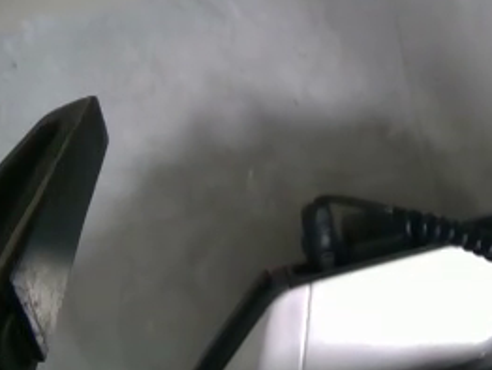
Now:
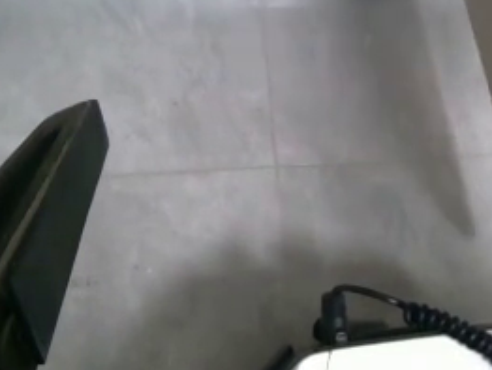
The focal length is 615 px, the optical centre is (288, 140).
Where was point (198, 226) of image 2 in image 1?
hidden
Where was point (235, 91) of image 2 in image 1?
[364, 70]
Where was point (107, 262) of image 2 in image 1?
hidden
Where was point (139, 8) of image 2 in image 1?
out of view
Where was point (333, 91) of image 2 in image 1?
[483, 47]
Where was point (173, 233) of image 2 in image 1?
hidden
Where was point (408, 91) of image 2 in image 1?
out of view
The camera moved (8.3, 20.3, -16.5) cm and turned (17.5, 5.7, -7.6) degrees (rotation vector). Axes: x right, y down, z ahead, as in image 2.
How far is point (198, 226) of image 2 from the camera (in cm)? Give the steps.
In image 1: hidden, so can't triangulate
Estimated depth ≈ 77.8 cm
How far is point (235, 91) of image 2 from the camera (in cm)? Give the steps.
In image 1: (364, 70)
Lens distortion: small
Corrected for the turn = (364, 70) rotated by (-17.5, -5.7, 7.6) degrees = (299, 266)
Parallax in y = 266 − 91 = 175 px
Pixels from centre = 266 − 140 = 126 px
Depth = (focal length × move down − pixels from centre × move ahead) / parallax = (615 × 20.3 − 126 × (-16.5)) / 175 = (12484.5 − (-2079)) / 175 = 14563.5 / 175 = 83.2 cm
